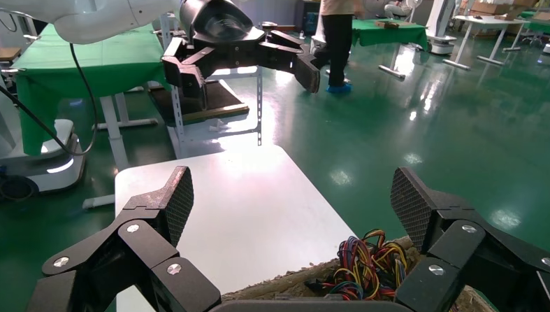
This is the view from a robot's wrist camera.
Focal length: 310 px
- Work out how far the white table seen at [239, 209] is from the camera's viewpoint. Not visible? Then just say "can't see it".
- roughly 0.86 m
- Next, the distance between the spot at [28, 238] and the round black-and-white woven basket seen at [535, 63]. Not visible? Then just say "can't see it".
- can't see it
